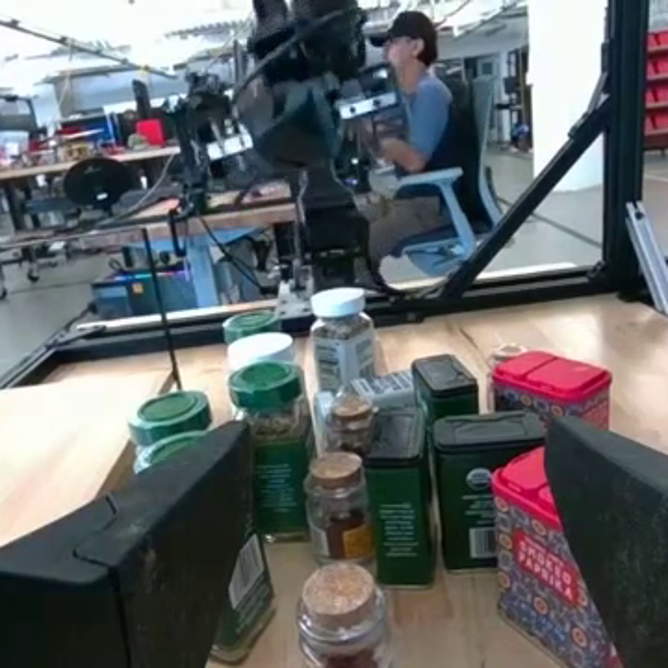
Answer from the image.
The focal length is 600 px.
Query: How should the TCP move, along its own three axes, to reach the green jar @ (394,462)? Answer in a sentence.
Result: The gripper should go 1.3 cm to the right, 10.6 cm down and 16.7 cm forward.
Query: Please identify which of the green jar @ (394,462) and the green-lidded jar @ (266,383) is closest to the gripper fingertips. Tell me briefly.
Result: Closest is the green jar.
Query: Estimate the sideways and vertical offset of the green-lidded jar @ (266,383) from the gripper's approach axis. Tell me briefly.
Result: It's 5.9 cm to the left and 9.0 cm down.
